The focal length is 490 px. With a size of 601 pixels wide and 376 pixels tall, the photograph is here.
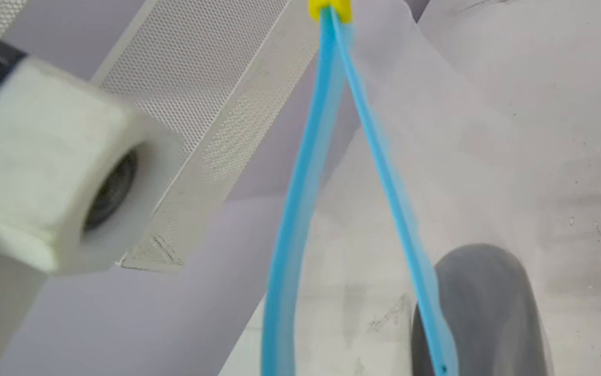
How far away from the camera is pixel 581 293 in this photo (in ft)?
0.991

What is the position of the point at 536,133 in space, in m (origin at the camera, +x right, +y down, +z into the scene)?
(0.199, -0.044, 0.385)

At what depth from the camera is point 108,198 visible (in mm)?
109

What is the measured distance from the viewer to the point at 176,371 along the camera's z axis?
60.0 cm

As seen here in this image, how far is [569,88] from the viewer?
376 millimetres

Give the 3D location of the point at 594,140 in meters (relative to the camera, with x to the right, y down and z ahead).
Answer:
(0.227, -0.035, 0.340)

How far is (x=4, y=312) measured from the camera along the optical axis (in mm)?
122

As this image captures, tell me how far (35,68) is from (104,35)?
0.407 meters

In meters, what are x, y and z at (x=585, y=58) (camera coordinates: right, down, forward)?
(0.243, -0.107, 0.376)

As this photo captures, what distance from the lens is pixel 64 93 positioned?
0.332 ft

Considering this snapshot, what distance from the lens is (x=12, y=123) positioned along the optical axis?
101mm

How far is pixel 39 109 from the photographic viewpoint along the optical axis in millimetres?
101

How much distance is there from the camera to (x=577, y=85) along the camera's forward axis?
0.372m

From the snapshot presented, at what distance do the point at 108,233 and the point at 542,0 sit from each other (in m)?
0.464

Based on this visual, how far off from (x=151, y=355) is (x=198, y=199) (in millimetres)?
242
